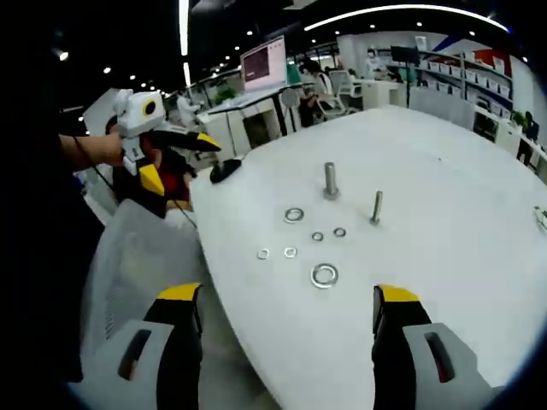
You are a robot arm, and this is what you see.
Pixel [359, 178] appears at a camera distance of 36 cm.
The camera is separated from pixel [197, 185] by 49 cm.
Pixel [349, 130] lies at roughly 59 cm from the camera.
